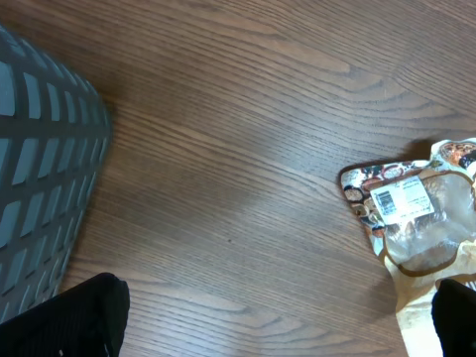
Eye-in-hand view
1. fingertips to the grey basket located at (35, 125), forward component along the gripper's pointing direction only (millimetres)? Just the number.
95
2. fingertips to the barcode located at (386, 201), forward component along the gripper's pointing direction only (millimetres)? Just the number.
208
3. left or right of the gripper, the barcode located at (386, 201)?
right
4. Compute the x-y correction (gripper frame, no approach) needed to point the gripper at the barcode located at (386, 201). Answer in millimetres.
right by 108 and down by 89
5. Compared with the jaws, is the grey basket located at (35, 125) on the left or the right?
left
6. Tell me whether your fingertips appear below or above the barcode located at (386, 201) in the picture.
below
